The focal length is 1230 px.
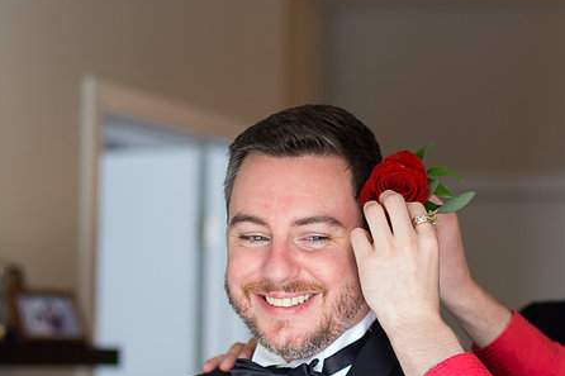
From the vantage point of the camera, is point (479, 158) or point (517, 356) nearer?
point (517, 356)

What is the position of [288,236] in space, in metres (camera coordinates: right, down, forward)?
(0.01, 0.08, 1.94)

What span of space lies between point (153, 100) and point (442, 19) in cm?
279

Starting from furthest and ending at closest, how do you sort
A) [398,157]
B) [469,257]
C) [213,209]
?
[469,257]
[213,209]
[398,157]

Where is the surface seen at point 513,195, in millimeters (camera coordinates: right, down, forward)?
(1352, 43, 7130)

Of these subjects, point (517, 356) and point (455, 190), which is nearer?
point (517, 356)

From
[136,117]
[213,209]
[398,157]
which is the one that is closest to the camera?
[398,157]

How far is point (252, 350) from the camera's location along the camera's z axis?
218 cm

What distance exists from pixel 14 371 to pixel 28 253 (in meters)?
0.41

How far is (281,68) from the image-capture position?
236 inches

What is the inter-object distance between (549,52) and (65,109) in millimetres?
3450

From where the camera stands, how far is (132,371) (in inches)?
238

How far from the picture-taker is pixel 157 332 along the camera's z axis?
6021 mm

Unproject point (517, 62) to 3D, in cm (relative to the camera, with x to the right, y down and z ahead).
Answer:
(138, -74, 716)

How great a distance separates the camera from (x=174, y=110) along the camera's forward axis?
5.17 meters

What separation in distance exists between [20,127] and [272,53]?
1.82 metres

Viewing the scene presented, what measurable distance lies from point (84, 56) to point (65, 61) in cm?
12

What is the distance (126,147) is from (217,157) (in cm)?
49

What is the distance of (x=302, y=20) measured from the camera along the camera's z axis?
7303mm

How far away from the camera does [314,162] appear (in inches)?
78.2

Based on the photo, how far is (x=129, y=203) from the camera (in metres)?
6.02

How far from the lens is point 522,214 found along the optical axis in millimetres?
7116

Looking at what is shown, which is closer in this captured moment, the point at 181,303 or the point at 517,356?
the point at 517,356
